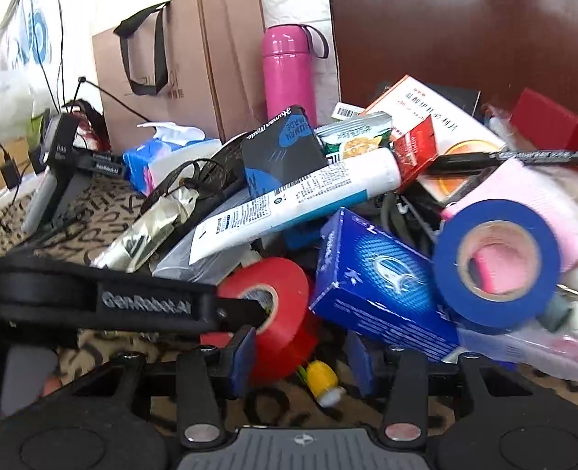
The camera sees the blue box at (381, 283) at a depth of 13 centimeters.
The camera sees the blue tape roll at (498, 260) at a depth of 14 centimeters.
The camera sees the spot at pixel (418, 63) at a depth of 34 centimeters.
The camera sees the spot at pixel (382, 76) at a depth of 37 centimeters.
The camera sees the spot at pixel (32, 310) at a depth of 7 centimeters.
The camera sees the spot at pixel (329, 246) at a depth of 15 centimeters.
